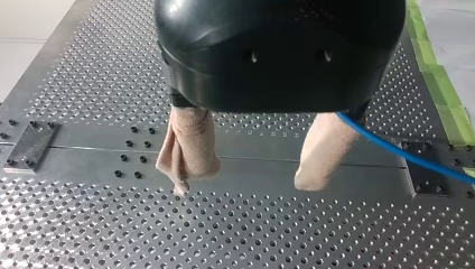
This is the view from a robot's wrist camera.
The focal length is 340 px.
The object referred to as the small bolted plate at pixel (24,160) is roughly 3.8 inches long.
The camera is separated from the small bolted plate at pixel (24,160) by 20.9 inches.
